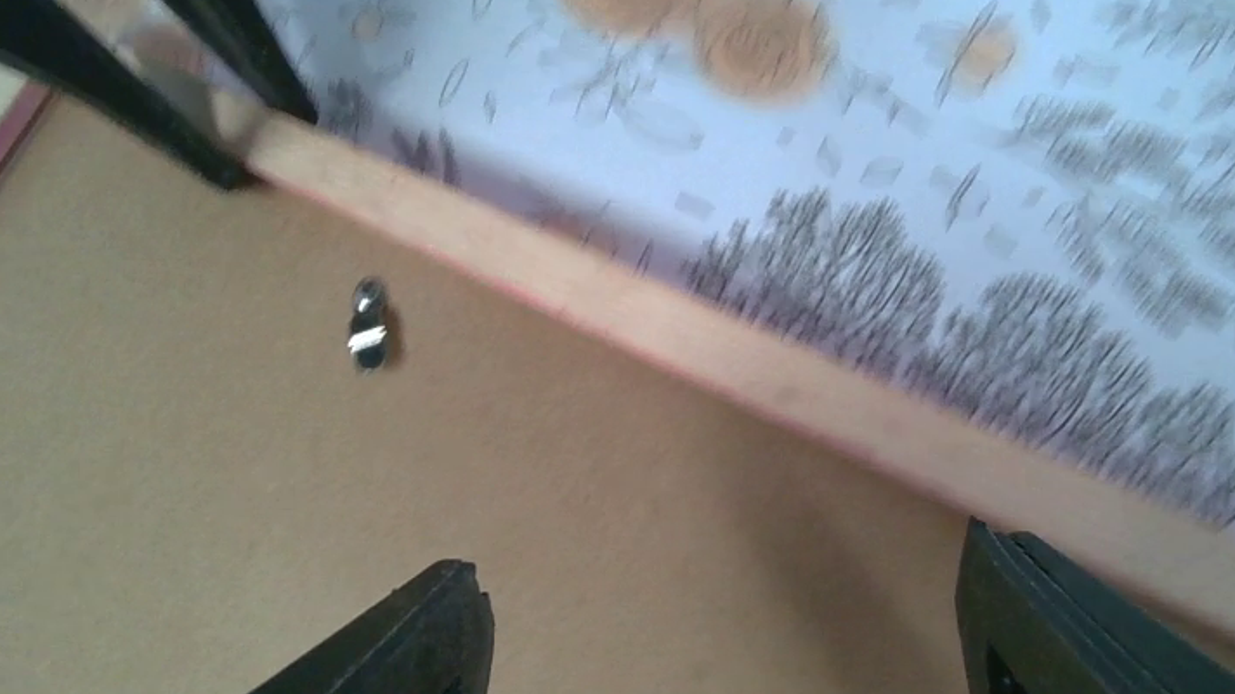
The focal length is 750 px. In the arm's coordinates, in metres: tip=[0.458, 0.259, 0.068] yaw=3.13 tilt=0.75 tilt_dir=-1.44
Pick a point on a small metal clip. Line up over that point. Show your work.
Small metal clip: at (368, 344)
Spot straight below the gripper: (760, 588)
Offset right in the picture ≈ -0.085 m
Offset up in the picture ≈ 0.050 m
Picture right, in the arm's axes = (cos(yaw), sin(yaw)) = (cos(3.13), sin(3.13)) = (-1.000, 0.012)
Picture up, in the arm's axes = (-sin(yaw), cos(yaw)) = (-0.012, -1.000)
Move = offset right × picture right + offset up × picture up = -0.085 × (-1.000, 0.012) + 0.050 × (-0.012, -1.000) = (0.084, -0.051) m
Target = tip + move = (0.458, 0.259) + (0.084, -0.051) = (0.542, 0.208) m
Distance to move = √(0.084² + (-0.051)²) = 0.098 m
Lined up already (within 0.02 m)? 0.098 ≥ 0.02, so no
